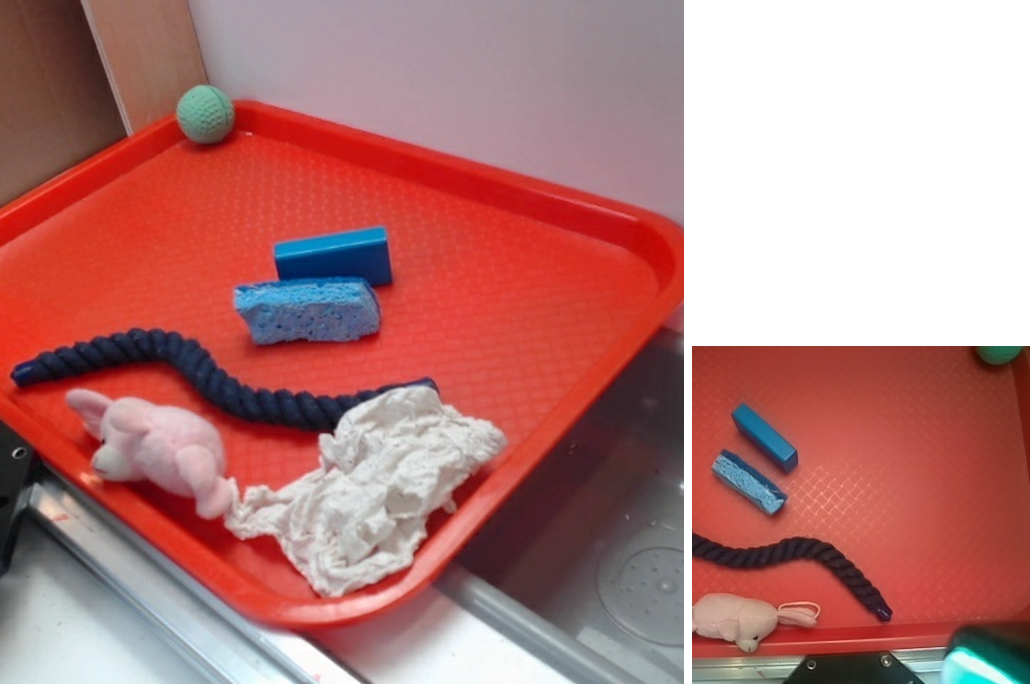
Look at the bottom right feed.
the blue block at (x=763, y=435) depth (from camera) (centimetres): 28.2
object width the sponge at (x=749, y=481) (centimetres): 2.2
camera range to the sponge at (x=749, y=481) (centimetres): 28.2
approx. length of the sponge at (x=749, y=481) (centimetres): 6.8
